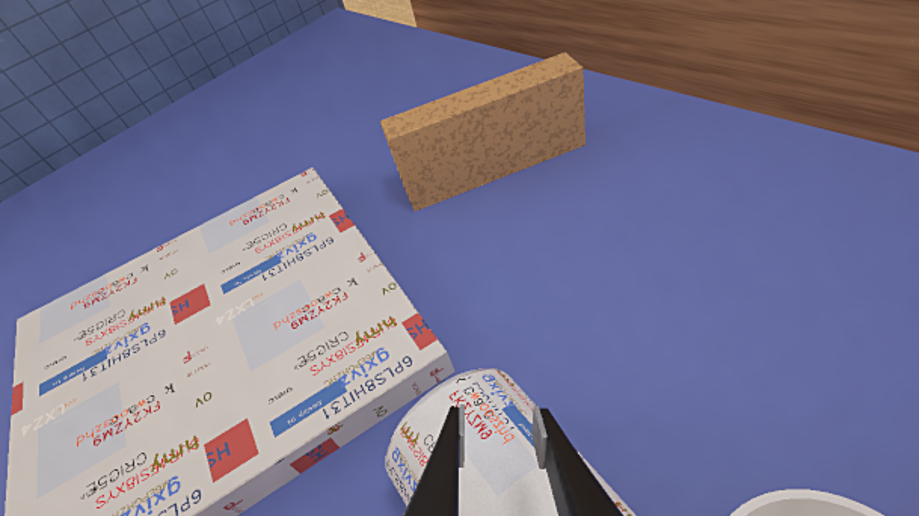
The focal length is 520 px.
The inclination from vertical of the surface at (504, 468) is 84°.
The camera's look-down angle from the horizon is 47°.
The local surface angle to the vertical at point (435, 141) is 0°.
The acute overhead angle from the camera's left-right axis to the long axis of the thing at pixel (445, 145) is 19°.
